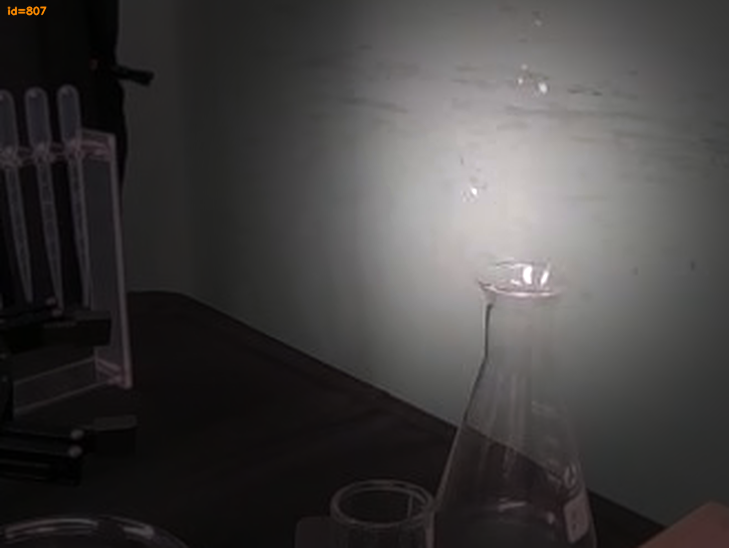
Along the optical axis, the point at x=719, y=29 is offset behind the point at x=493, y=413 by 242 mm.
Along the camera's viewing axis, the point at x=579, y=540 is 424 mm out.
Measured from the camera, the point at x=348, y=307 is 1092 mm away.
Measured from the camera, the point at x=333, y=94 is 1028 mm away.
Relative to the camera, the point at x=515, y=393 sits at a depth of 418 mm.
